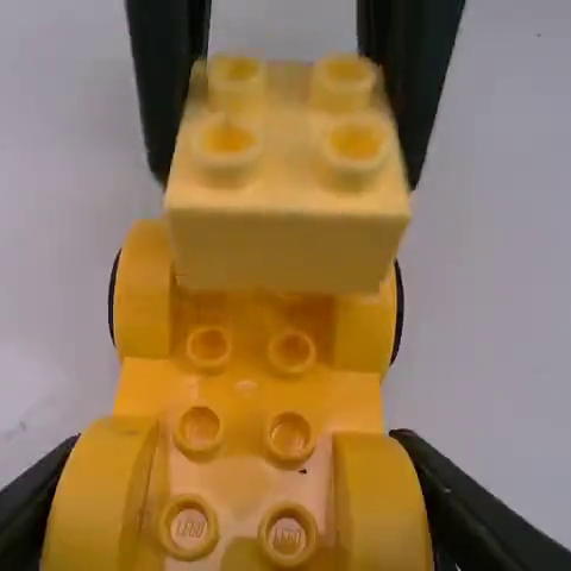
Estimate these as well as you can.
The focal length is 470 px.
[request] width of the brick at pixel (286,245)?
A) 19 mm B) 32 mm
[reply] B
